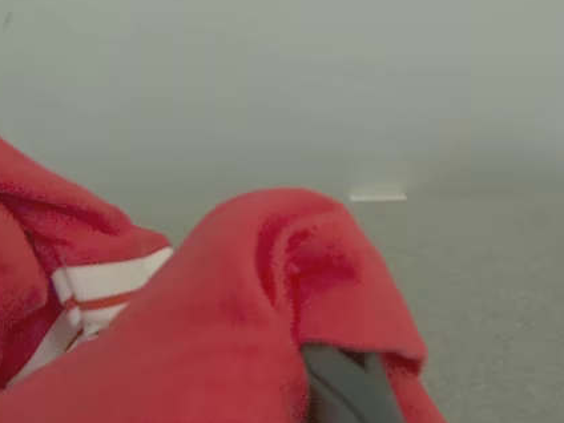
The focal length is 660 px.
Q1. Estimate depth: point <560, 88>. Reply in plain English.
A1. Measured from the camera, point <560, 88> is 640 millimetres away.

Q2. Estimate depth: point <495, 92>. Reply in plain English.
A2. Measured from the camera, point <495, 92> is 624 millimetres away.

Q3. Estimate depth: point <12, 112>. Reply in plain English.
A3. Measured from the camera, point <12, 112> is 518 millimetres away.

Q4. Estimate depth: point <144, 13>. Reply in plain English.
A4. Measured from the camera, point <144, 13> is 494 millimetres away.

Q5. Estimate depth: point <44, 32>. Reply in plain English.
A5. Measured from the camera, point <44, 32> is 484 millimetres away.

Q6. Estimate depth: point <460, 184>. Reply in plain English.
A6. Measured from the camera, point <460, 184> is 693 millimetres away.

